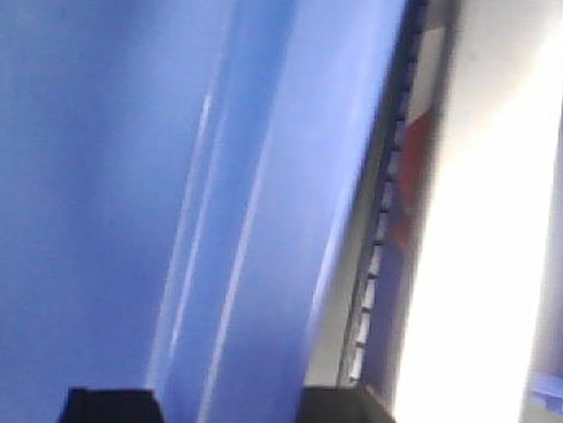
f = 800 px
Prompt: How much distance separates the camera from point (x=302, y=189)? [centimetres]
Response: approx. 10.6 cm

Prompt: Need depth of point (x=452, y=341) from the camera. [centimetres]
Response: approx. 22.6 cm

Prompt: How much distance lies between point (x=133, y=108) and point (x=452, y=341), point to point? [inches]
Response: approx. 4.3 in

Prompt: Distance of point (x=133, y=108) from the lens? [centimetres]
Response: approx. 19.6 cm

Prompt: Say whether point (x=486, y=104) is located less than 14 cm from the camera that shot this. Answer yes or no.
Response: no

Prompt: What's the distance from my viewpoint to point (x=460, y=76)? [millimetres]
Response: approx. 245 mm

